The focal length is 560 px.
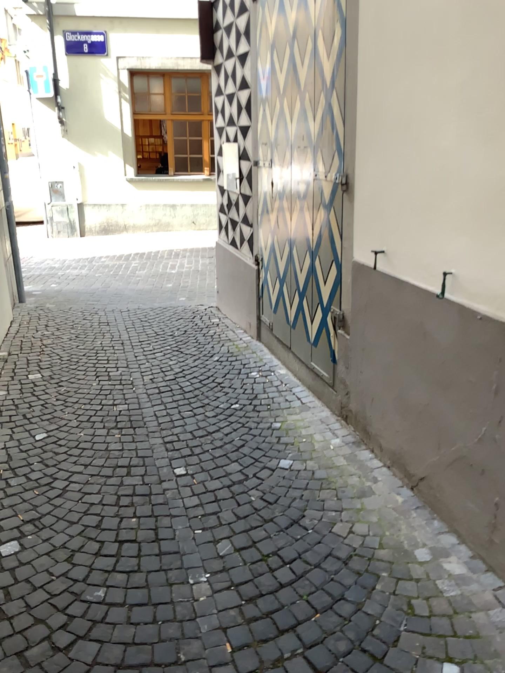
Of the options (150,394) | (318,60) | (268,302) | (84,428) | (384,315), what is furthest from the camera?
(268,302)

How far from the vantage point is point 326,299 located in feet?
11.0

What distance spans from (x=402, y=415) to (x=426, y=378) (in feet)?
1.00

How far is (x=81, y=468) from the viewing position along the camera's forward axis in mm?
2893

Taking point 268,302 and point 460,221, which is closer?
point 460,221

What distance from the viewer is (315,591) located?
6.84 feet

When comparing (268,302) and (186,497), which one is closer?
(186,497)

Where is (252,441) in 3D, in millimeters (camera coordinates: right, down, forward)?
(6, 652, 3234)

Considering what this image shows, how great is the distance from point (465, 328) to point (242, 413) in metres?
1.79

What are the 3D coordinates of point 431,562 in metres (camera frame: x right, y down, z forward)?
(0.71, 0.92, 2.19)

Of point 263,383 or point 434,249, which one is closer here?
point 434,249

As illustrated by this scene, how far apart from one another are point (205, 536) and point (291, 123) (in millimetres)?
2539

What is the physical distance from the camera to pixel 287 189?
3781mm

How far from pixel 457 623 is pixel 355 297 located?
162cm

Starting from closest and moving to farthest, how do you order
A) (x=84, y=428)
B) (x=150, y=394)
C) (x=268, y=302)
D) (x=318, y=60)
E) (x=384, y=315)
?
(x=384, y=315)
(x=318, y=60)
(x=84, y=428)
(x=150, y=394)
(x=268, y=302)

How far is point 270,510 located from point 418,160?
65.7 inches

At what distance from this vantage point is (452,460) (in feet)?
7.50

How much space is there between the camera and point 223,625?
1.95 m

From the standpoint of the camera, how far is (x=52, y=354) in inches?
181

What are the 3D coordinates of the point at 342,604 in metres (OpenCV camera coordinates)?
(0.33, 1.00, 2.02)

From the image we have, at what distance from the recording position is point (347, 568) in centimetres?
219

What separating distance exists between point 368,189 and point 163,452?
1.78 meters

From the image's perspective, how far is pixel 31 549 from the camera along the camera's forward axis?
226 cm
